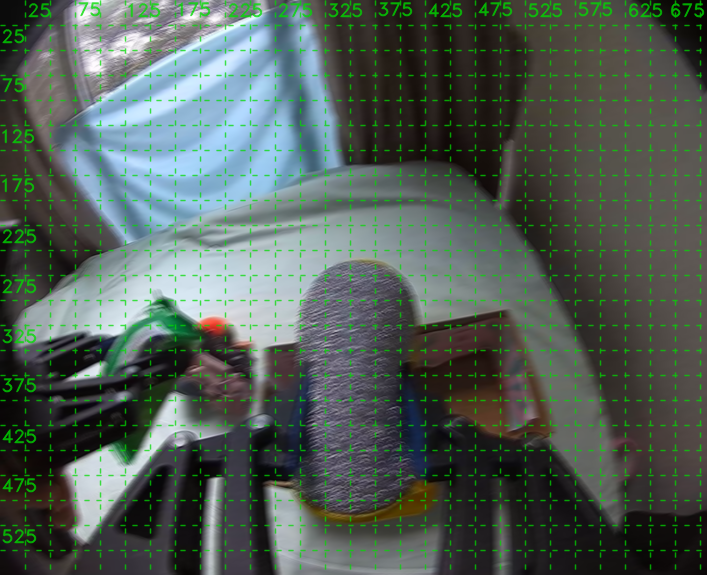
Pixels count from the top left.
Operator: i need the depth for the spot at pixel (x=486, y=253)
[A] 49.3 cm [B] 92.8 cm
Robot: A
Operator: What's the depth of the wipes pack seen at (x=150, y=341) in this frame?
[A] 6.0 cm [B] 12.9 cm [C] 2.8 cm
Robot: B
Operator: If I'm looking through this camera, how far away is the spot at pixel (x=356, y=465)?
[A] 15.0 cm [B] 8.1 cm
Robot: B
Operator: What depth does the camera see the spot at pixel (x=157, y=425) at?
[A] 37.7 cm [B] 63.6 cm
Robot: A
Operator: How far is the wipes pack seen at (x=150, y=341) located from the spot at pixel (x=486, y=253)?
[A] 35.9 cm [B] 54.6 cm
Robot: B
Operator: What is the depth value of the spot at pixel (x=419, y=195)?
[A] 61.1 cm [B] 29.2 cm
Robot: A
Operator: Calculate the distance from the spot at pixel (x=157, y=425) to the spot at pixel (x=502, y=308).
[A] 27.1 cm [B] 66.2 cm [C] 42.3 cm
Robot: B
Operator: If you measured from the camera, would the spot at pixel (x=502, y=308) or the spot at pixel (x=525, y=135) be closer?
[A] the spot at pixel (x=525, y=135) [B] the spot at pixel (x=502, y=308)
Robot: B
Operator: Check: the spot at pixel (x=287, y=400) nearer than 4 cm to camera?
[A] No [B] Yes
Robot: A
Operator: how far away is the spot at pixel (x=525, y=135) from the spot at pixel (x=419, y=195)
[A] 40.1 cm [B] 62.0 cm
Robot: A
